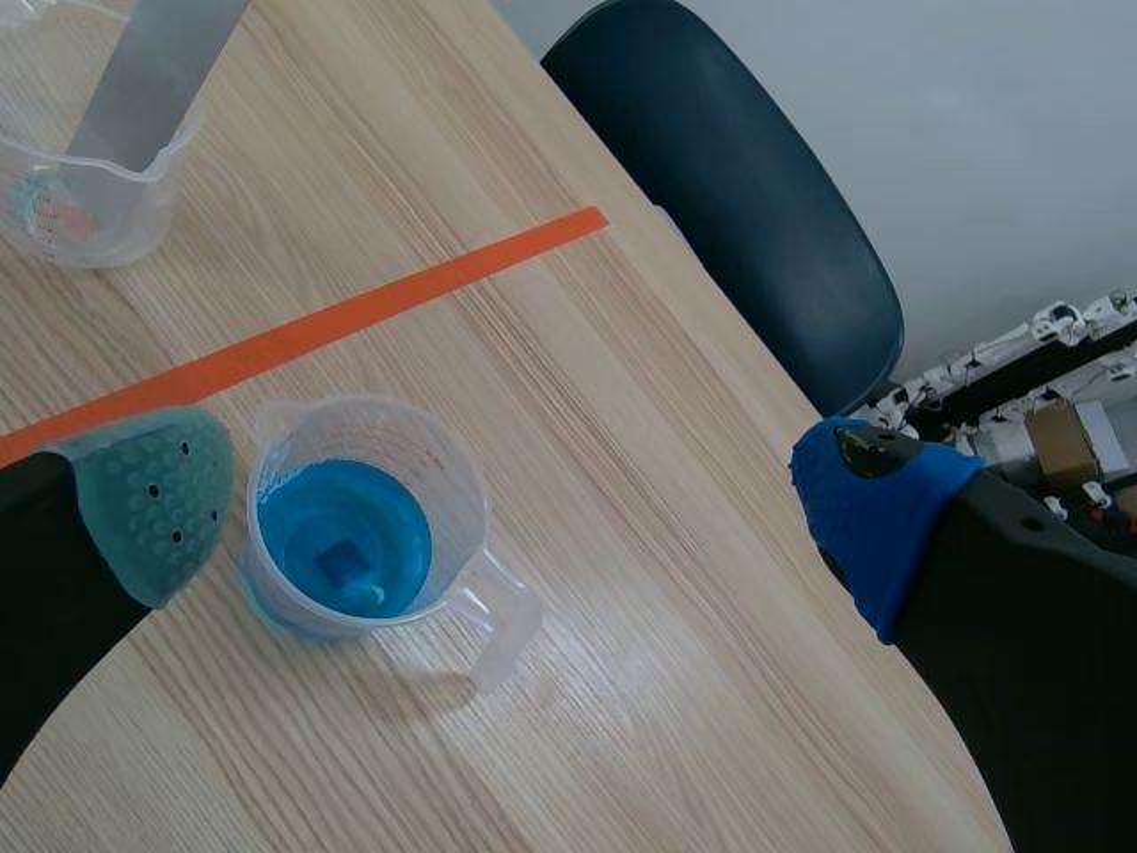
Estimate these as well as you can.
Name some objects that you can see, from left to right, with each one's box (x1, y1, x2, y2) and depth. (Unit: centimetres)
orange tape strip: [0, 208, 608, 466], 34.4 cm
clear plastic measuring cup: [0, 0, 201, 268], 28.7 cm
grey metal spatula: [68, 0, 249, 172], 29.8 cm
clear plastic measuring cup: [243, 396, 542, 690], 30.5 cm
dark blue chair: [542, 0, 902, 414], 61.6 cm
brown cardboard box: [1025, 403, 1100, 490], 190.2 cm

